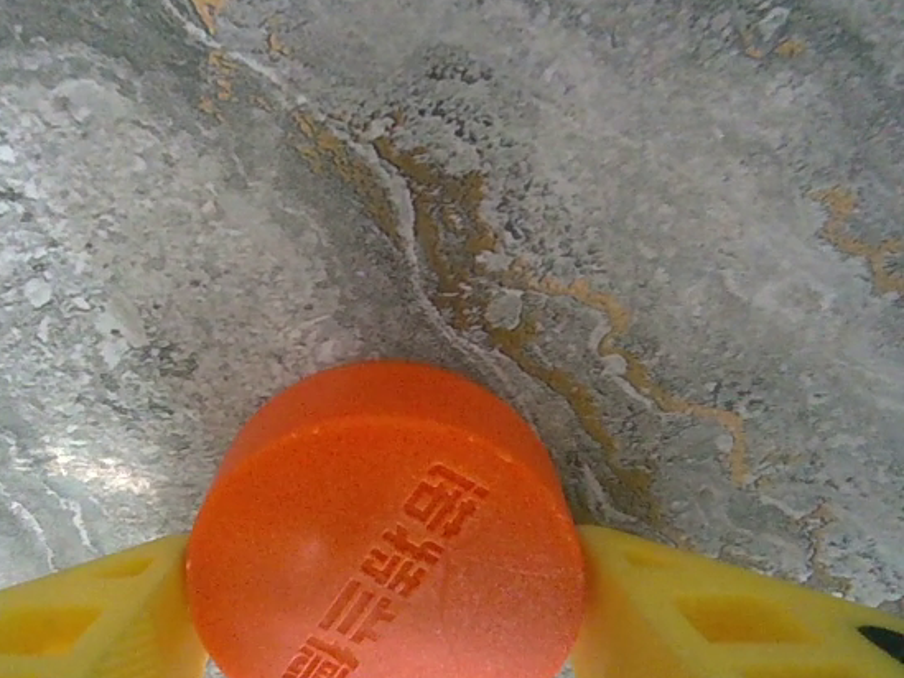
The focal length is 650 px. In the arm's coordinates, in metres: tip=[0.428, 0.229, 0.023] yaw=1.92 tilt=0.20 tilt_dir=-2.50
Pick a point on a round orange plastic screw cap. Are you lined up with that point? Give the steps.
Round orange plastic screw cap: at (386, 555)
Spot straight below the gripper: (386, 561)
Error right in the image ≈ 0.001 m
Error up in the image ≈ 0.009 m
Image right, in the arm's axes = (cos(yaw), sin(yaw)) = (cos(1.92), sin(1.92)) = (-0.342, 0.940)
Image up, in the arm's axes = (-sin(yaw), cos(yaw)) = (-0.940, -0.342)
Move = error right * image right + error up * image up = 0.001 * (-0.342, 0.940) + 0.009 * (-0.940, -0.342) = (-0.009, -0.002) m
Target = tip + move = (0.428, 0.229) + (-0.009, -0.002) = (0.419, 0.227) m
Length of the move = sqrt((-0.009)^2 + (-0.002)^2) = 0.009 m
Lined up (within 0.02 m)? 0.009 < 0.02, so yes
